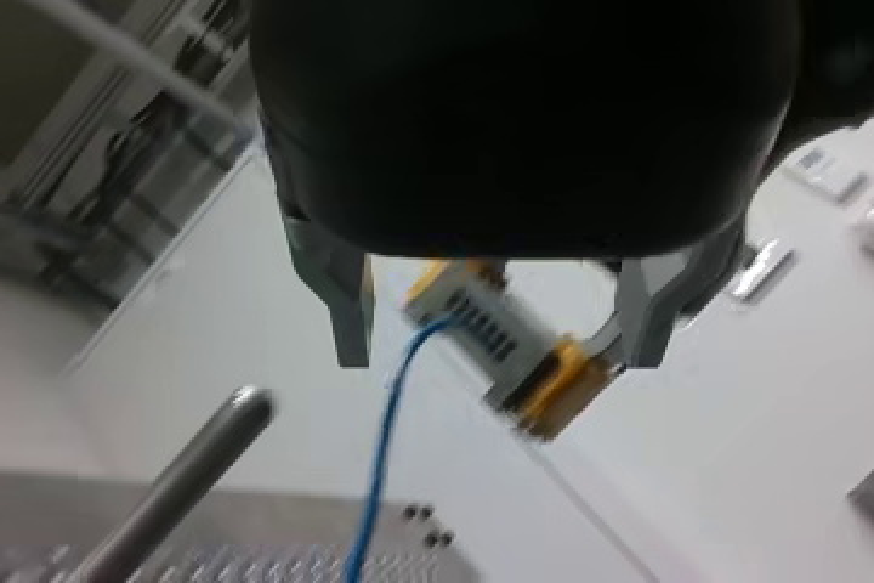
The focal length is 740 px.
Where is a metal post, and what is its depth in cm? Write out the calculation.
Position in the image: (241, 419)
Endpoints: (161, 476), (193, 506)
Span in pixels = sqrt((193 - 161)^2 + (506 - 476)^2) = 44 px
Actual span ≈ 1.1 cm
Distance = focal length * actual span / span in pixels = 740 * 1.1 / 44 = 18.5 cm
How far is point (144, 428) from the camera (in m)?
1.493
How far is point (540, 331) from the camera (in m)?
0.210
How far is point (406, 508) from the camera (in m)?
0.643
